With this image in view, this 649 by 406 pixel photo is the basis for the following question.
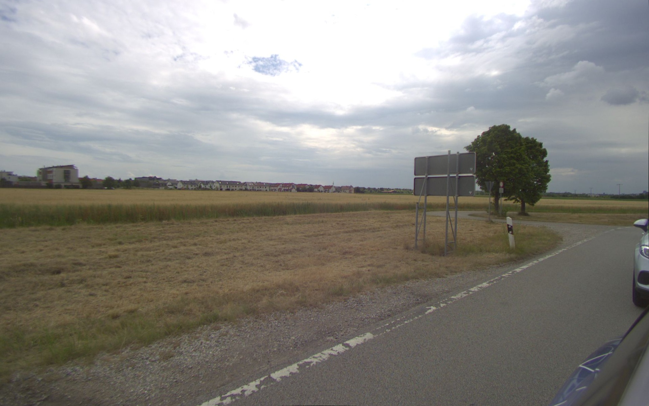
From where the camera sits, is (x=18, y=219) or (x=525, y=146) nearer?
(x=18, y=219)

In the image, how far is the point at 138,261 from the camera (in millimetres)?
7742

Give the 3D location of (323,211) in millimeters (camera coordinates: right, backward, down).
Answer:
(293, -27892, 988)

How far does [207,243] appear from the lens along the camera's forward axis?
33.9ft

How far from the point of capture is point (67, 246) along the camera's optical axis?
31.2 feet

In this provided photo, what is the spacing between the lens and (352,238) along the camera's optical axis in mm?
12521

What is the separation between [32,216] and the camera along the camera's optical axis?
1444 centimetres

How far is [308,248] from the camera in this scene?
10.5 metres

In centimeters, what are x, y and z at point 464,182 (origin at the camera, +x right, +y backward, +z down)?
(425, -991, -47)

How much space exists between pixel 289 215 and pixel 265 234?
9677mm

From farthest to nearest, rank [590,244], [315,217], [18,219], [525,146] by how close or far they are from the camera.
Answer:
[525,146]
[315,217]
[18,219]
[590,244]

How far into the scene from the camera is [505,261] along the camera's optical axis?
8.01m

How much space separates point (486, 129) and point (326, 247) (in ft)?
93.3

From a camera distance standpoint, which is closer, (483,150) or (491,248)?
(491,248)

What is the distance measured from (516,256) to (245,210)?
55.0ft

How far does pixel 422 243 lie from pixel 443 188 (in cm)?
181

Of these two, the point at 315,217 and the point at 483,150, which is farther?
the point at 483,150

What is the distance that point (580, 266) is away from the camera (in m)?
7.52

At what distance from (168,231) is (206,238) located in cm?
264

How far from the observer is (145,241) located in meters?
10.8

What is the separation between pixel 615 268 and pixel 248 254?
862cm

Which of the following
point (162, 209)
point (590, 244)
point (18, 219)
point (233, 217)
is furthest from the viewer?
point (233, 217)

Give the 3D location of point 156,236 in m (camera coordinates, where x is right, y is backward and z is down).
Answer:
(-5.79, -11.85, 1.26)
